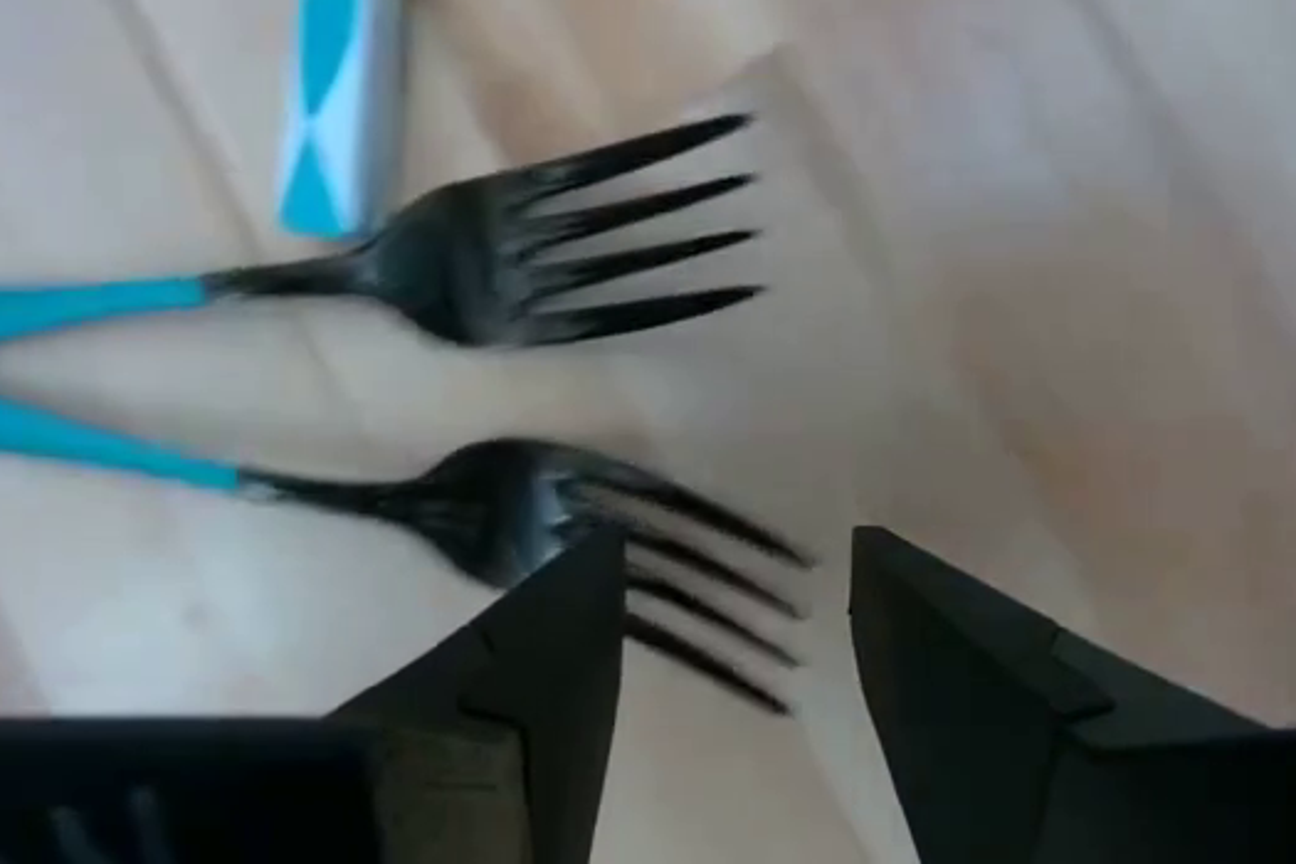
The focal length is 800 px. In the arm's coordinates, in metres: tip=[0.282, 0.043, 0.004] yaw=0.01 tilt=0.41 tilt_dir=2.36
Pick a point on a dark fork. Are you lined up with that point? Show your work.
Dark fork: pixel (452, 267)
Going straight down, the gripper lands at: (754, 545)
Error right in the picture: about -0.046 m
Error up in the picture: about 0.040 m
Picture right, in the arm's axes = (cos(yaw), sin(yaw)) = (cos(0.01), sin(0.01)) = (1.000, 0.010)
Picture up, in the arm's axes = (-sin(yaw), cos(yaw)) = (-0.010, 1.000)
Move = error right * picture right + error up * picture up = -0.046 * (1.000, 0.010) + 0.040 * (-0.010, 1.000) = (-0.046, 0.040) m
New position = tip + move = (0.282, 0.043) + (-0.046, 0.040) = (0.236, 0.083) m
Length of the move = sqrt((-0.046)^2 + 0.040^2) = 0.061 m
Lined up (within 0.02 m)? 0.061 >= 0.02, so no
